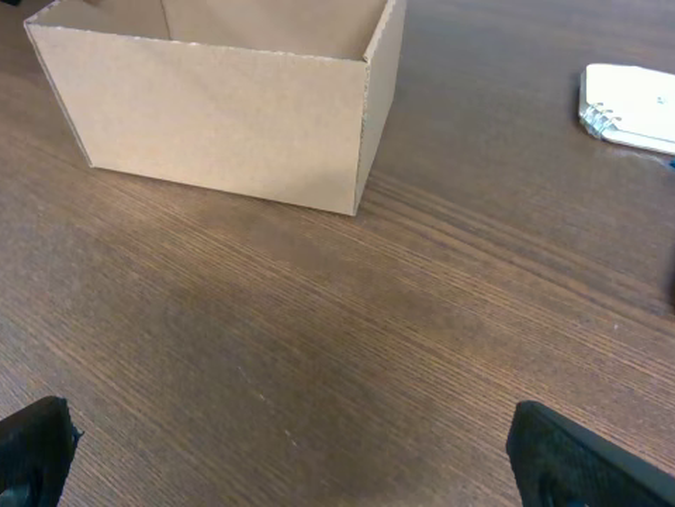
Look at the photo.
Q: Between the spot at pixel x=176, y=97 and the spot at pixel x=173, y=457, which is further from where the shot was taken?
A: The spot at pixel x=176, y=97 is further.
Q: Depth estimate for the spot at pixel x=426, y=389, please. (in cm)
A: Looks like 22.0 centimeters.
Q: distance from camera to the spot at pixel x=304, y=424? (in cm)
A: Close to 20.7 centimeters.
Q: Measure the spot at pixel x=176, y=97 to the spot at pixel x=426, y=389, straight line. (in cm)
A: I get 20.1 centimeters.
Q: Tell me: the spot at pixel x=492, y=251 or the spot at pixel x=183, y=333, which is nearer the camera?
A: It looks like the spot at pixel x=183, y=333 is nearer.
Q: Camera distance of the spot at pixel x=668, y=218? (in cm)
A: 29.5 centimeters.
